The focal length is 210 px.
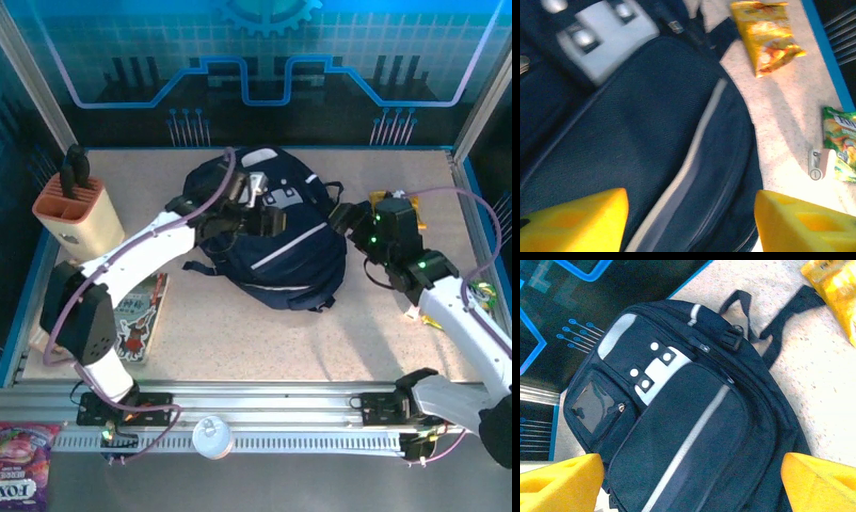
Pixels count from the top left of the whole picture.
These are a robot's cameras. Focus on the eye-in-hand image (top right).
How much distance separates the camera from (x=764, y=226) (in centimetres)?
8.2

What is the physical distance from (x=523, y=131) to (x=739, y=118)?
218mm

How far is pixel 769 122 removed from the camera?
383 mm

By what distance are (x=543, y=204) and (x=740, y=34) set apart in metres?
0.391

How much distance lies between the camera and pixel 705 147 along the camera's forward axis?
222 mm

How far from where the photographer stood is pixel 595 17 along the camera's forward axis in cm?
20.3

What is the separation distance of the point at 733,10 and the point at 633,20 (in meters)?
0.234

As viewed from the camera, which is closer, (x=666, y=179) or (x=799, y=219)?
(x=799, y=219)

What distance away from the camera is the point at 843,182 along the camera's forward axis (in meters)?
0.445

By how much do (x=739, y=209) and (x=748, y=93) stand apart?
0.685 feet

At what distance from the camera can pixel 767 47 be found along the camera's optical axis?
383 mm

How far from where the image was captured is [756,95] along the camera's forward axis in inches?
15.01

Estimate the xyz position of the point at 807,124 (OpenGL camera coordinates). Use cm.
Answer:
(25.2, 0.3, -43.0)

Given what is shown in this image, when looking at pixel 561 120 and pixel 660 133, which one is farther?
pixel 660 133

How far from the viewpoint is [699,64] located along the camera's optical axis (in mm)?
254

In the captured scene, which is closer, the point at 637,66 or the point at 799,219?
the point at 799,219

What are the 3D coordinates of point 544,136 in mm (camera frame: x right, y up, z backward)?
(-111, -9, -156)
